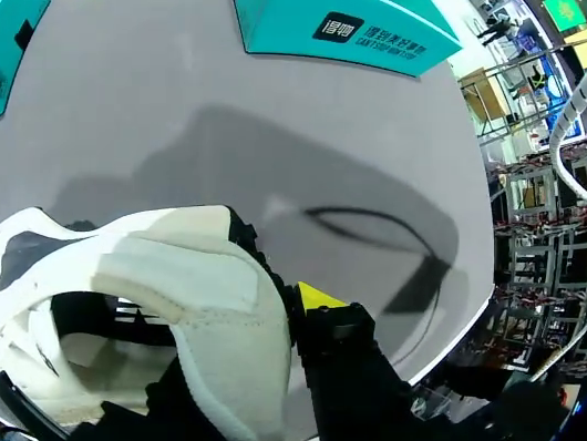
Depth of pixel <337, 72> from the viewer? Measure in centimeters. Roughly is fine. 30 centimeters
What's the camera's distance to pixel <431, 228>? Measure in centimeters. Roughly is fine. 36 centimeters
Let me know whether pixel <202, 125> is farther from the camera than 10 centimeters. yes
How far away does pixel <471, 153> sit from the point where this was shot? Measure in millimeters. 453 millimeters
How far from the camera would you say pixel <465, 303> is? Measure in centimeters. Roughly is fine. 43 centimeters
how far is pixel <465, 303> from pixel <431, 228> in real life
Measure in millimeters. 265 millimeters
